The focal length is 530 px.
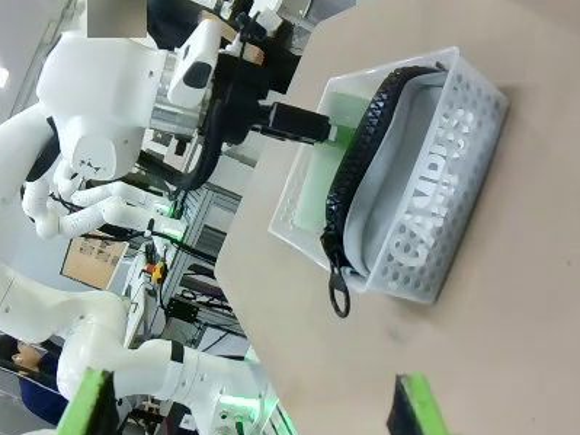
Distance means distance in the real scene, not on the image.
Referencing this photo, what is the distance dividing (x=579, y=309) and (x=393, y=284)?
0.512 ft

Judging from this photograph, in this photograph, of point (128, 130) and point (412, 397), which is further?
point (128, 130)

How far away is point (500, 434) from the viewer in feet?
1.022

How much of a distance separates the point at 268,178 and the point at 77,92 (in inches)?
20.04

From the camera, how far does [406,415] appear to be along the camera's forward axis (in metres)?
0.120

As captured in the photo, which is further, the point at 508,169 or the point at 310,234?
the point at 310,234

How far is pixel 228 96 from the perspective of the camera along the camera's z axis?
0.521 metres

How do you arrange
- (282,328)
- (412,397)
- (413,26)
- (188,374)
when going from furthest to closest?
(188,374)
(282,328)
(413,26)
(412,397)

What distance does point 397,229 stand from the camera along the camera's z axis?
1.332ft

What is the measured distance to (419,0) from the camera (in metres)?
0.610

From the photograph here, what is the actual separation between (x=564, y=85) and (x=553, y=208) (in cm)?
9.9

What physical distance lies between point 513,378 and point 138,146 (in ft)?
1.431

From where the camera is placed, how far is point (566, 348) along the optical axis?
292 mm

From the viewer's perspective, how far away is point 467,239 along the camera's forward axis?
1.376 ft

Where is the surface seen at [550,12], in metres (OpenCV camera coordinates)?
(0.227, -0.172, 0.389)

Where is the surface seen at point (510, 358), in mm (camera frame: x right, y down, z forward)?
(153, 95, 331)

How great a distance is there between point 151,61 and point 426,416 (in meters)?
0.478

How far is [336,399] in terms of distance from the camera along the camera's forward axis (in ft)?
1.669

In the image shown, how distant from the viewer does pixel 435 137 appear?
1.321 feet

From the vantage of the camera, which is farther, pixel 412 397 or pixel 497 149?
pixel 497 149

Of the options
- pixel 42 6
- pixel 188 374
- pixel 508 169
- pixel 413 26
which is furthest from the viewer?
pixel 42 6

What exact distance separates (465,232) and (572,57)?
0.168 meters

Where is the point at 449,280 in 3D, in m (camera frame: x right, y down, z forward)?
(0.134, 0.051, 0.422)
